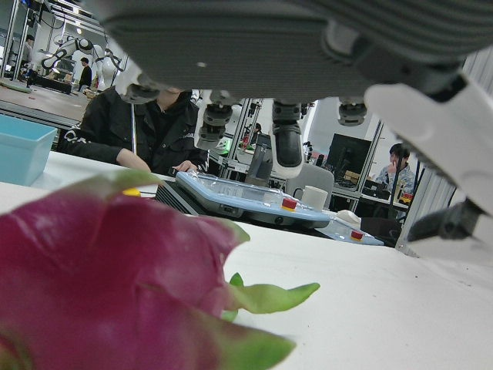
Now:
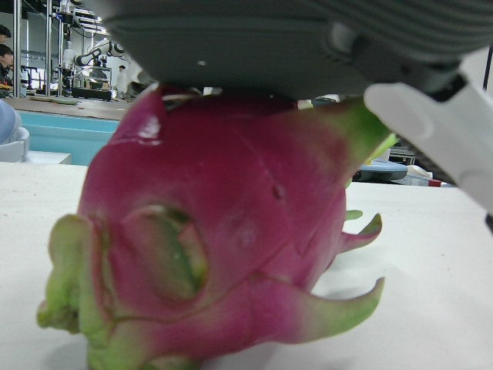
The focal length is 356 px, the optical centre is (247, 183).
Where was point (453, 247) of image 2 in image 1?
[322, 321]
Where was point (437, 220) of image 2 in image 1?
[324, 285]
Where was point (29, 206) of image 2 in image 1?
out of view
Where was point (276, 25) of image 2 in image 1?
on the gripper
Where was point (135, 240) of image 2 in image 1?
out of view
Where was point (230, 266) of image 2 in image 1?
out of view
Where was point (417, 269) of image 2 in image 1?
hidden
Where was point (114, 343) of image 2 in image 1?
out of view
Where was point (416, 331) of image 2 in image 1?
out of view
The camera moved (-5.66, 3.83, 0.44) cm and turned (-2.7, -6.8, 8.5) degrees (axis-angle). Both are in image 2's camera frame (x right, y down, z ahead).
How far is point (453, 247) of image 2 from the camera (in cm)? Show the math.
Same point in image 1: (322, 321)
Lens distortion: small
Corrected for the turn = (322, 321) rotated by (2.7, 6.8, -8.5) degrees = (385, 291)
Parallax in x = 385 - 453 = -68 px
Pixels from centre = 385 - 247 = 138 px
Depth = (focal length × move right - pixels from centre × move ahead) / parallax = (356 × (-5.66) - 138 × 0.44) / (-68) = (-2014.96 - 60.72) / (-68) = -2075.68 / (-68) = 30.5 cm
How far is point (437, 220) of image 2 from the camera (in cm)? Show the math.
Same point in image 1: (324, 285)
Lens distortion: small
Corrected for the turn = (324, 285) rotated by (2.7, 6.8, -8.5) degrees = (382, 255)
Parallax in x = 382 - 437 = -55 px
Pixels from centre = 382 - 247 = 135 px
Depth = (focal length × move right - pixels from centre × move ahead) / parallax = (356 × (-5.66) - 135 × 0.44) / (-55) = (-2014.96 - 59.4) / (-55) = -2074.36 / (-55) = 37.7 cm
